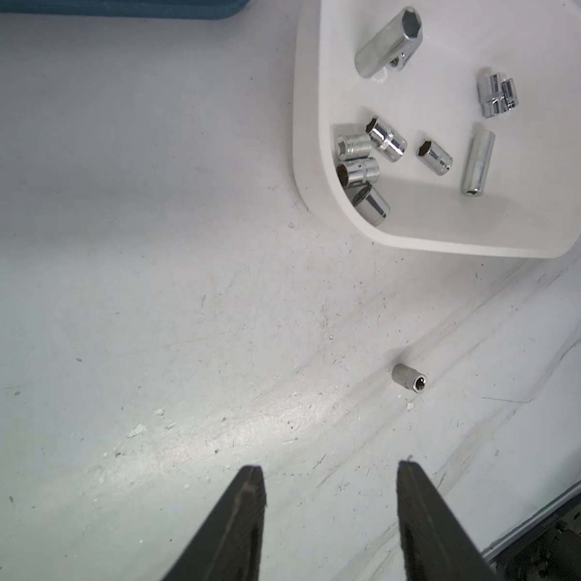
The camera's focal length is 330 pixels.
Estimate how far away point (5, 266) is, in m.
0.15
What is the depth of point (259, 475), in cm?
8.9
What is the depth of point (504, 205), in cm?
30.6
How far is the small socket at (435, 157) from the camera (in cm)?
25.9
